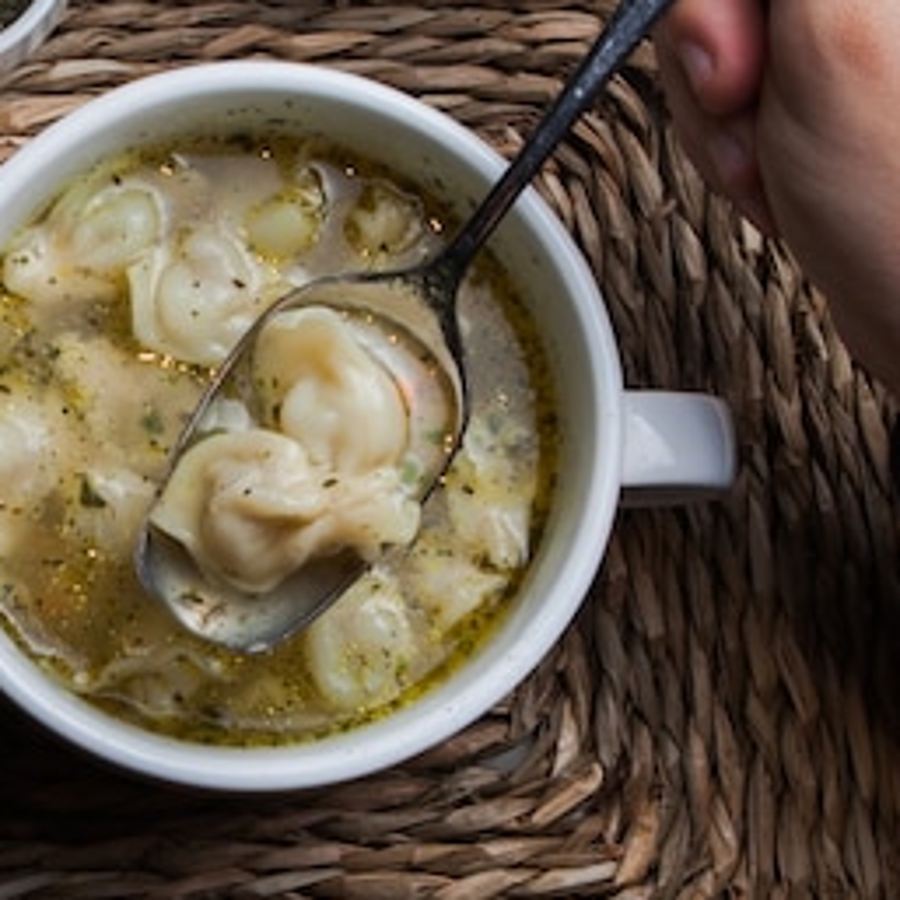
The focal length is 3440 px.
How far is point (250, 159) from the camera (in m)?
0.53
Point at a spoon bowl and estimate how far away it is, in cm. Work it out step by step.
Position in the image: (246, 397)
Endpoints: (190, 632), (446, 250)
Apparent size = √((446 - 190)² + (632 - 250)²) = 460 px
Real size ≈ 6.9 cm
Distance from the camera = focal length · real size / apparent size = 3440 · 6.9 / 460 = 51.6 cm
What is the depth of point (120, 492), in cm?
52.0
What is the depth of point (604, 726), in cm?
54.8
